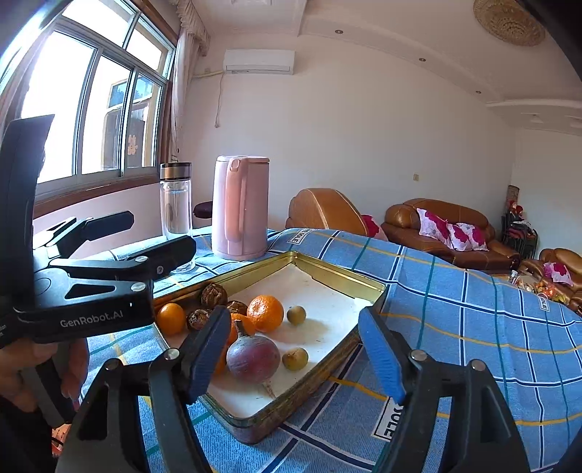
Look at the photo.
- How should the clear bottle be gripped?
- Gently, around its body, keeping it upright.
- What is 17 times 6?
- 102
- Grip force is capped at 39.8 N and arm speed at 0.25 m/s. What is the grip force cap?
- 39.8 N
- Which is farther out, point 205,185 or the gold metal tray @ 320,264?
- Point 205,185
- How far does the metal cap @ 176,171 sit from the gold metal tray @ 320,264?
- 0.31 m
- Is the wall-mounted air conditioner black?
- No, it's white.
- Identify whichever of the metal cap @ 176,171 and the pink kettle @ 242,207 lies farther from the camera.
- The pink kettle
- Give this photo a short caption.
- Gripper over a tray of fruit in a living room
